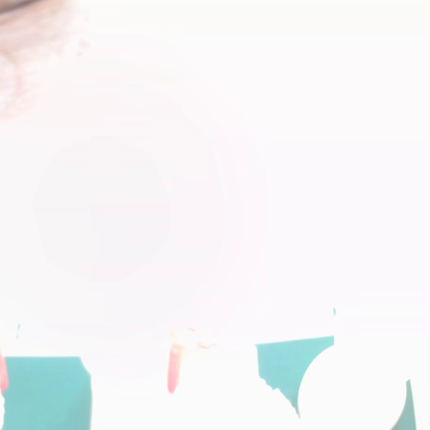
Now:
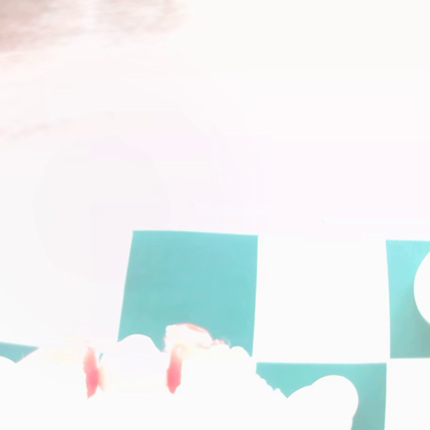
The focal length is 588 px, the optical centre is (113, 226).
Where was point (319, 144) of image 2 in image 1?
[178, 234]
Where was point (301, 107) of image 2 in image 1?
[159, 190]
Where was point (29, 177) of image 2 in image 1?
out of view
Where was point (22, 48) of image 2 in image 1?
out of view
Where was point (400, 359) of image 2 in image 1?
out of view
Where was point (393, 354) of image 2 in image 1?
out of view
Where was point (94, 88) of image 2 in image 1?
out of view
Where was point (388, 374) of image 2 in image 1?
out of view
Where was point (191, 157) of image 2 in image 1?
[27, 268]
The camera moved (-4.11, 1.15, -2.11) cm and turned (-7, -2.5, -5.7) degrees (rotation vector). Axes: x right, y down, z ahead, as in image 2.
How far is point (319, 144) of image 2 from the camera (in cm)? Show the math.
Match in image 1: (178, 234)
Lens distortion: too large to triangulate
Depth by eye ≈ 17.5 cm
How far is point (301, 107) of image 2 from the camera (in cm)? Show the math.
Match in image 1: (159, 190)
Lens distortion: too large to triangulate
Depth by eye ≈ 18.4 cm
